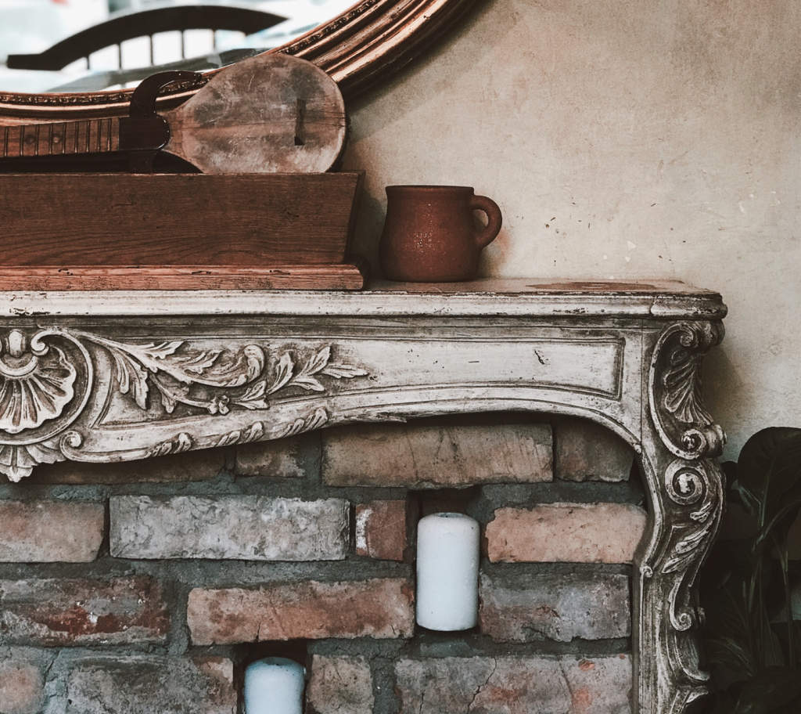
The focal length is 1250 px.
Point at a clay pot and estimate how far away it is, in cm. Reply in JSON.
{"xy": [434, 232], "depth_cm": 122.4}
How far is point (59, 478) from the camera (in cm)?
123.1
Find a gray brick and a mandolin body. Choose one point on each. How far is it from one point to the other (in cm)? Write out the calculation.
Gray brick: pixel (229, 528), depth ~ 122.6 cm
Mandolin body: pixel (261, 120), depth ~ 118.3 cm
Offset in the image plane ~ 39.5 cm
Depth offset = 122.6 - 118.3 = 4.3 cm
Total distance = sqrt(offset in the image plane**2 + depth offset**2) = sqrt(39.5**2 + 4.3**2) = 39.7 cm
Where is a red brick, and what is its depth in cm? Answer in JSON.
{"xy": [436, 454], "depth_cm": 123.0}
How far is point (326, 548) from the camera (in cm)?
122.8
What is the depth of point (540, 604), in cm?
122.9
